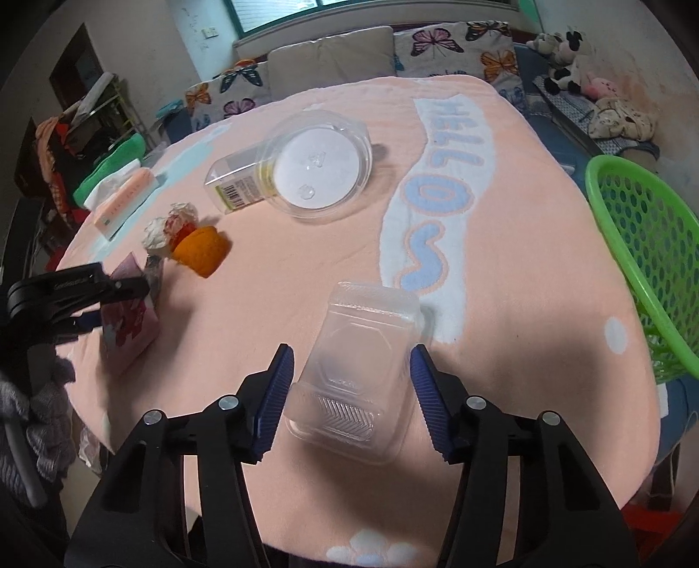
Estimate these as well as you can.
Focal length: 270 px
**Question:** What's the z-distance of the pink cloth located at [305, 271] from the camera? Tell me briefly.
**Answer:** Along the camera's viewing axis, the pink cloth located at [305, 271] is 18.2cm out.

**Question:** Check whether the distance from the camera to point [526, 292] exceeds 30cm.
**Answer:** No.

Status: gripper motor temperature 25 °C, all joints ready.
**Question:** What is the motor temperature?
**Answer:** 25 °C

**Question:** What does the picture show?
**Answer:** A black gripper is positioned around a clear plastic container on a table covered with a peach-coloured cloth.

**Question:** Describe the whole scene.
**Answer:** A table covered with a peach cloth holds clear plastic containers, a piece of orange peel, crumpled wrappers and a tissue pack, with a black gripper in the foreground and another gripper holding a pink packet at the left. A green perforated basket is at the right. Behind the table are a sofa with butterfly-patterned cushions, some plush toys and a window.

